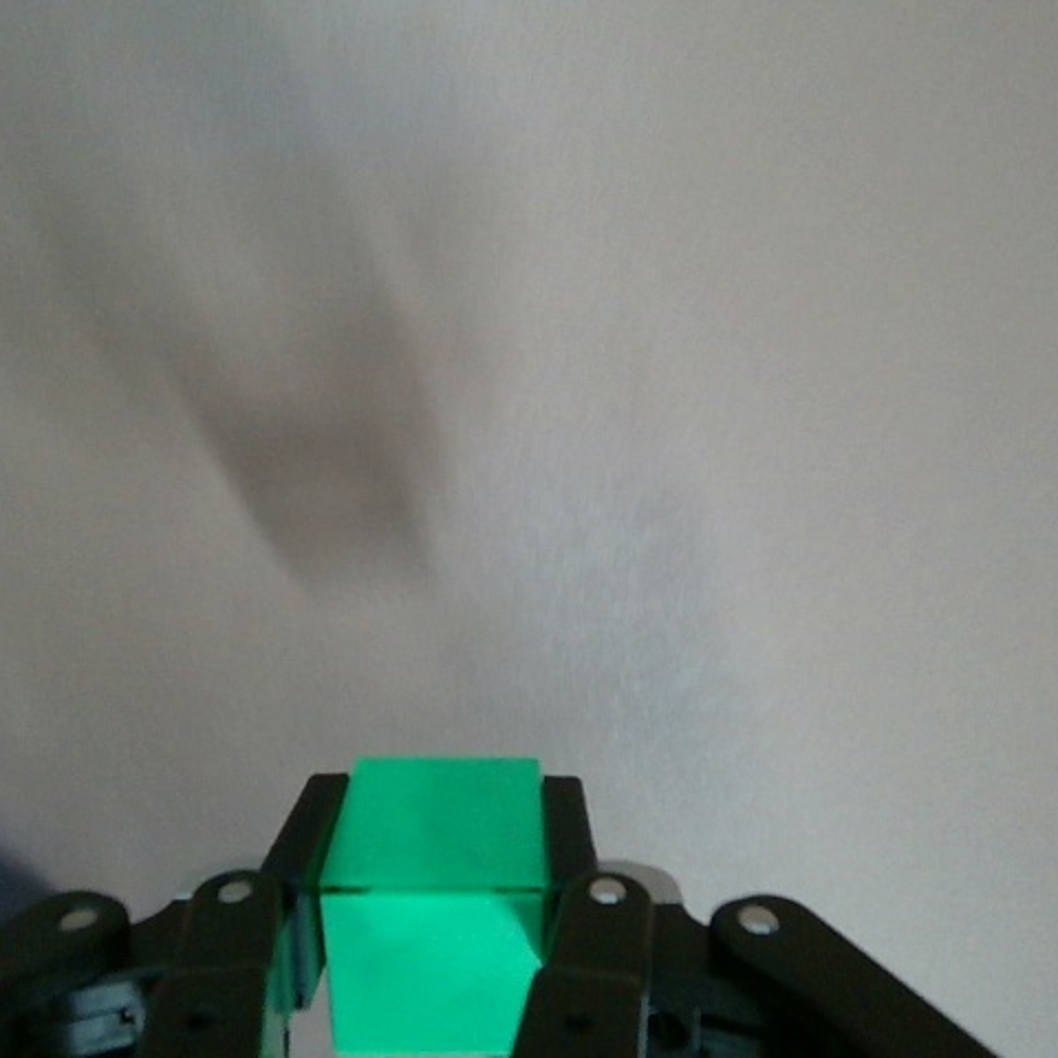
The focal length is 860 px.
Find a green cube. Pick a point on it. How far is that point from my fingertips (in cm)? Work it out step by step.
Where the fingertips would meet: pixel (444, 861), depth: about 16.4 cm
Green cube: pixel (430, 904), depth: about 11.9 cm
Ahead = object depth - fingertip depth = 11.9 - 16.4 = -4.5 cm
Right of the fingertips: about 0.1 cm
Down from the fingertips: about -1.1 cm
Distance = sqrt(ahead^2 + right^2 + down^2) = sqrt((-4.5)^2 + 0.1^2 + (-1.1)^2) = 4.6 cm
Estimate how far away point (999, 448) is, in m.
0.214
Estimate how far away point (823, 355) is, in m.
0.203
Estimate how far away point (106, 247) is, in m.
0.184
